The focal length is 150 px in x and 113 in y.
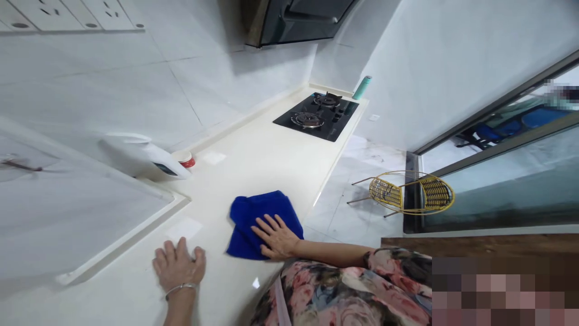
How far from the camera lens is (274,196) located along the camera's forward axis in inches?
21.60

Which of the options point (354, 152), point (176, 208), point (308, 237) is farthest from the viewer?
point (354, 152)

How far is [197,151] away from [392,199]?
5.004 feet

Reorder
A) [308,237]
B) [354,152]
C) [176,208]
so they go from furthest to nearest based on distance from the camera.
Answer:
[354,152] → [308,237] → [176,208]

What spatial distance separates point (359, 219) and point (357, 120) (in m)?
1.11

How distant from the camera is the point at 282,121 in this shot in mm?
932

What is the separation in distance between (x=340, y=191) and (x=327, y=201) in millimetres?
200

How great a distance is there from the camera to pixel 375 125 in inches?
78.05

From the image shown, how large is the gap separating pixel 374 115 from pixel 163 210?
7.312ft

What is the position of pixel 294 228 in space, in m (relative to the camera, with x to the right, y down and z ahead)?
(0.003, 0.285, 0.484)

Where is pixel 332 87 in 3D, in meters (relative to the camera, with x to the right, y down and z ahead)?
(0.340, -0.871, 1.298)

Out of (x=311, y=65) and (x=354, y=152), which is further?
(x=354, y=152)

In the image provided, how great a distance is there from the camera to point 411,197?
1.64 meters

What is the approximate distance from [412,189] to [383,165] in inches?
17.87

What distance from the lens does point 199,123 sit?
0.59 metres

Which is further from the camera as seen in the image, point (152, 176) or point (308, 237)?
point (308, 237)

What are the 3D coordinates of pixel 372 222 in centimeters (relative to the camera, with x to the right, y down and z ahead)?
(70.6, 70.0, 132.0)

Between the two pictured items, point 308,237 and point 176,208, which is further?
point 308,237

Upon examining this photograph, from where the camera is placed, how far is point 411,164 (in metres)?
2.01

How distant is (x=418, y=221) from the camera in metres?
1.43

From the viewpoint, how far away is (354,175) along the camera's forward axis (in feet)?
5.66

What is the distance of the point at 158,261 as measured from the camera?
0.39m

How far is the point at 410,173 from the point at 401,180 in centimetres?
20.6
